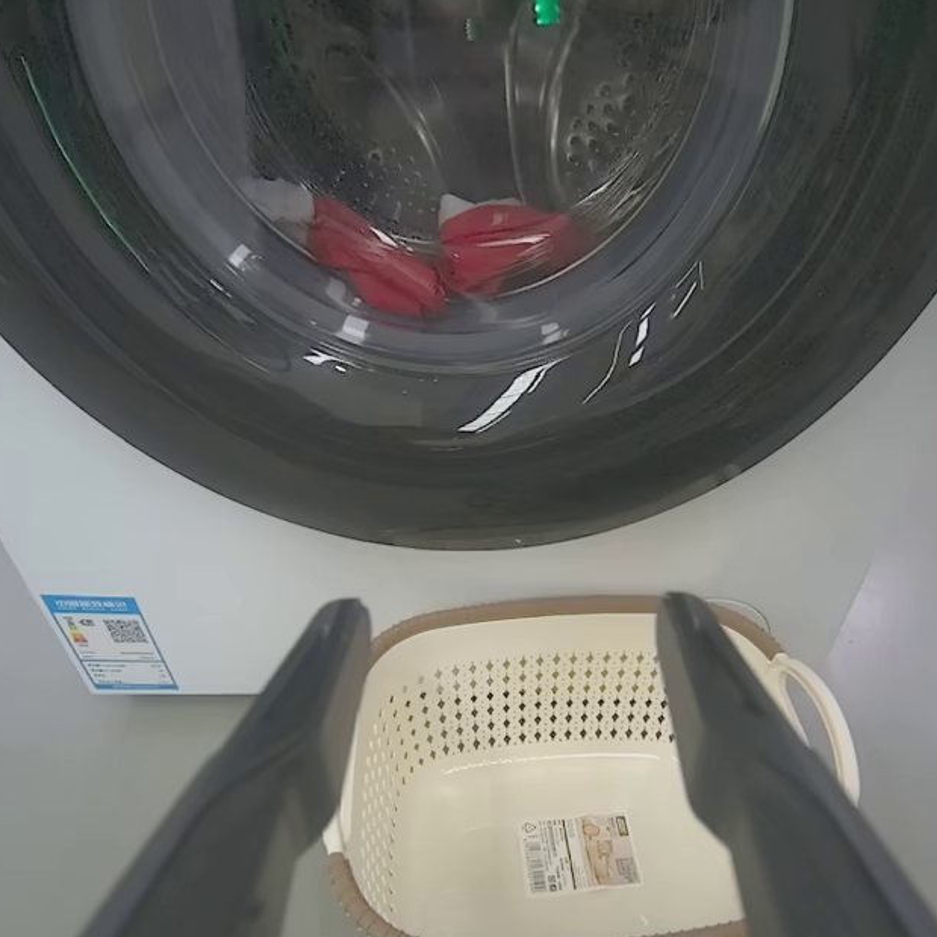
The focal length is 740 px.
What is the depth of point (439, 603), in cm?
51.1
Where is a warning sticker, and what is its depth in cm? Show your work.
Pixel: (575, 849)
Edges: (522, 859), (632, 847)
Apparent size = sqrt((632 - 522)^2 + (859 - 847)^2) = 111 px
True size ≈ 7.5 cm
Distance = focal length * true size / apparent size = 740 * 7.5 / 111 = 50.0 cm
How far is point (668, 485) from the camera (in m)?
0.385
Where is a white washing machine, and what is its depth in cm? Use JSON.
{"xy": [433, 285], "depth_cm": 43.1}
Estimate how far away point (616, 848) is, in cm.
50.0
